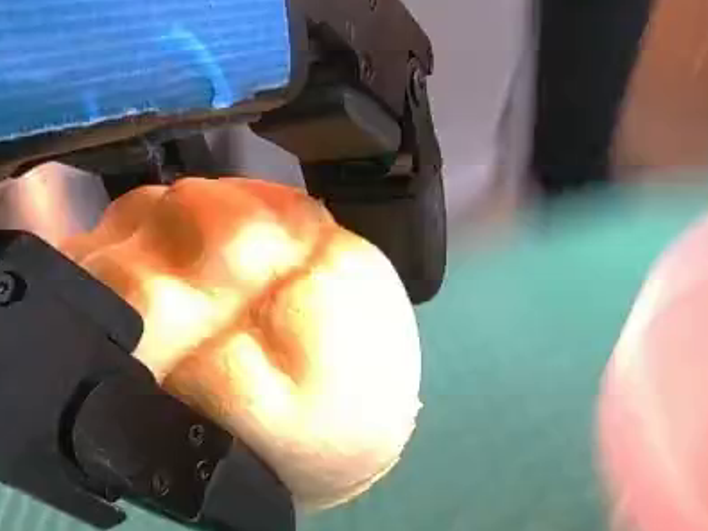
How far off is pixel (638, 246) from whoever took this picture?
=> It's 37.2 centimetres away.
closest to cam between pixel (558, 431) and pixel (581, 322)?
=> Pixel (558, 431).
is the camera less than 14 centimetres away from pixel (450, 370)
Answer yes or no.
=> no
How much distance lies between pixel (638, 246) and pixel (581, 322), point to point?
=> ~7.5 centimetres
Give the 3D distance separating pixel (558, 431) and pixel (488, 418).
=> It comes to 2.5 centimetres.
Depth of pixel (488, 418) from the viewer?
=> Estimated at 27.6 centimetres.
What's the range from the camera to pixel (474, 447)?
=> Roughly 26.4 centimetres.
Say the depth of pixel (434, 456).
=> The depth is 26.2 centimetres.
